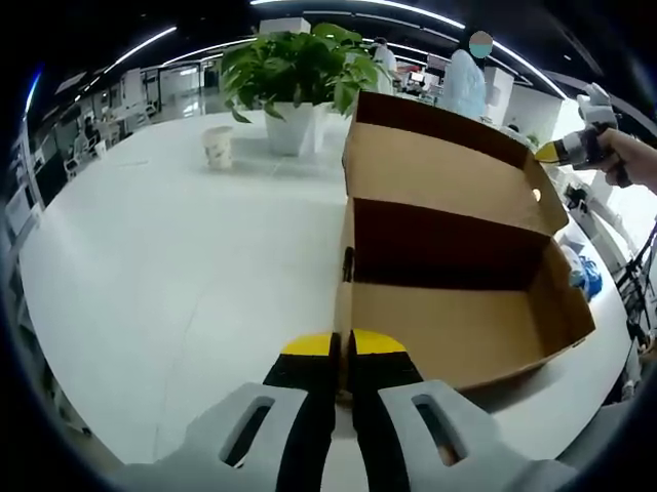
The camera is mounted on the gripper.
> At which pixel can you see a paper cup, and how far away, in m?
(218, 147), 0.357 metres
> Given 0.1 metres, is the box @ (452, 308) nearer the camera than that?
nope
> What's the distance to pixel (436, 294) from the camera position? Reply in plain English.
Approximately 0.217 metres.
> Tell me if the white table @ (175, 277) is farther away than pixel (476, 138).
nope
